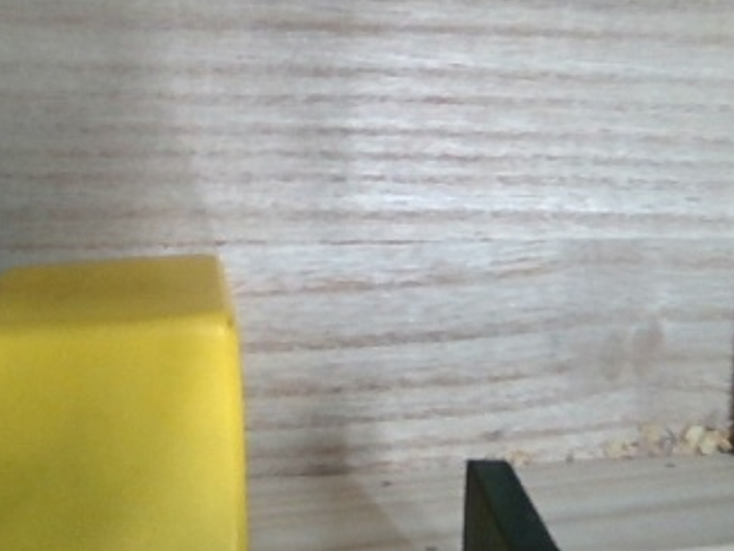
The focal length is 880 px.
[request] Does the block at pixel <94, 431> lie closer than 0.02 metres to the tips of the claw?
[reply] No.
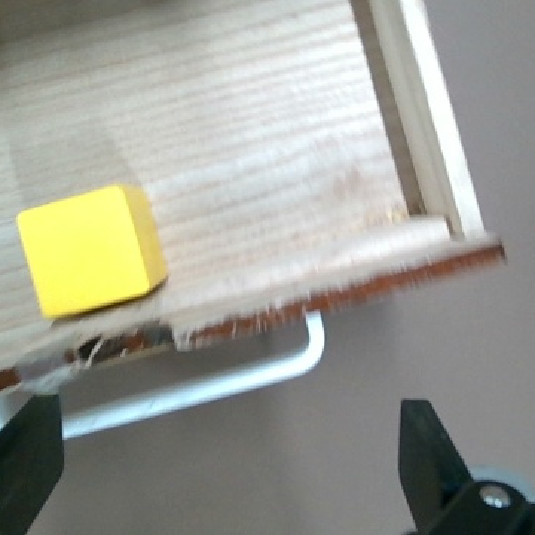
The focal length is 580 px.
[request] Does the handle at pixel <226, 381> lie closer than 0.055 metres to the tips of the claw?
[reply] No.
